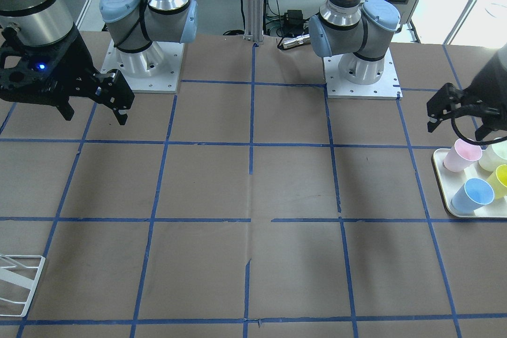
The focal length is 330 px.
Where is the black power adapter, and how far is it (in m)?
(295, 16), 2.259 m
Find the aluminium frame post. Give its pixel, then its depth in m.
(254, 32), 1.160 m
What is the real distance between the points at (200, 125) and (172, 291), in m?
0.482
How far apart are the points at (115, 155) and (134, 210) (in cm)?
19.2
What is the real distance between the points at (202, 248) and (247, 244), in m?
0.111
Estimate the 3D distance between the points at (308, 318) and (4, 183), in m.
0.859
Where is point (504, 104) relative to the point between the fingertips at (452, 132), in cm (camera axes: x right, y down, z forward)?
0.4, -2.4, -13.1
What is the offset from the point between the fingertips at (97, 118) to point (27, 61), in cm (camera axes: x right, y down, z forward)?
1.0, -4.0, -17.0
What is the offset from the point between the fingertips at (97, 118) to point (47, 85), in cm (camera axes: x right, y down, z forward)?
3.5, -1.2, -17.2
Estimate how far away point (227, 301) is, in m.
0.749
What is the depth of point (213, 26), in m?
2.270
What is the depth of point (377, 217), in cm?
87.3
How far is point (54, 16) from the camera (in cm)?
38.7
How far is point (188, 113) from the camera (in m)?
1.019
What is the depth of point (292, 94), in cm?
108.0
